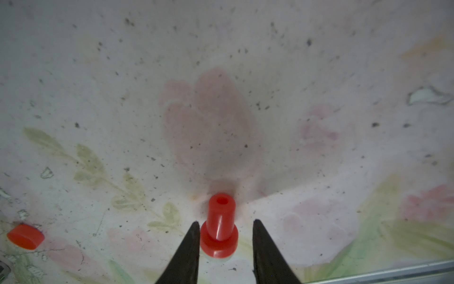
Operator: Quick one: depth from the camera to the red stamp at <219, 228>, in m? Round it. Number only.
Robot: 0.10
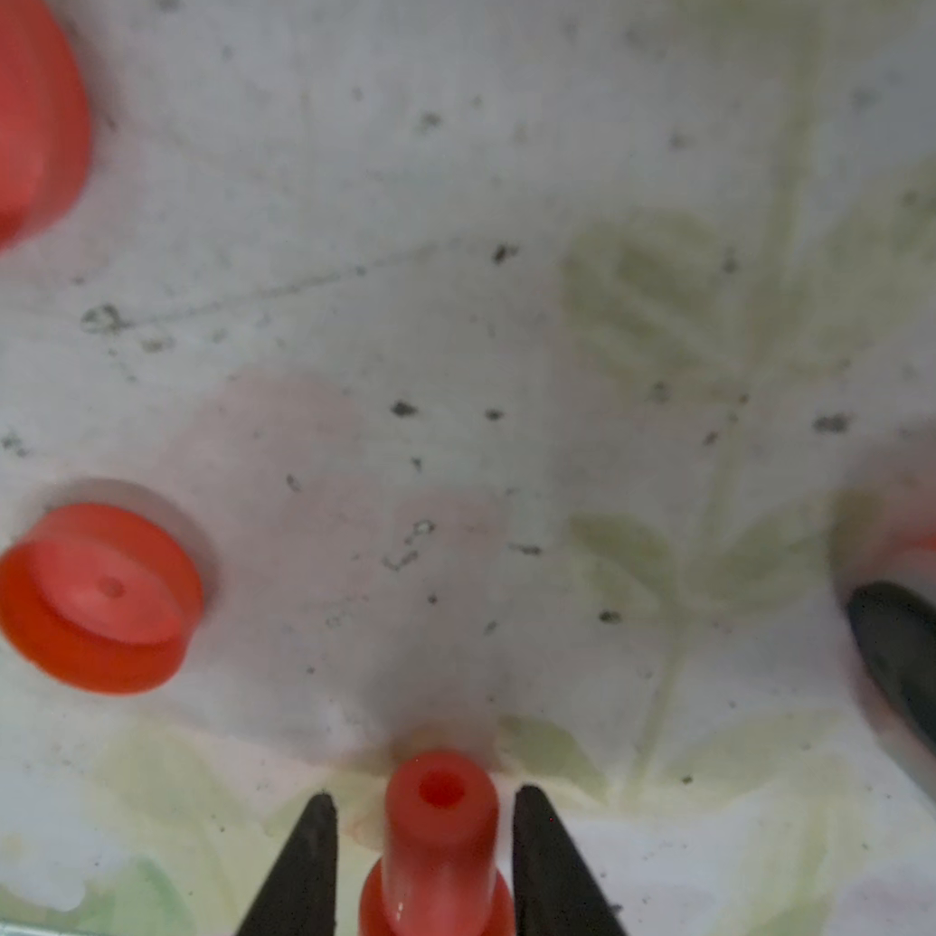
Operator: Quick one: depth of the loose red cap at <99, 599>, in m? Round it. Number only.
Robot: 0.09
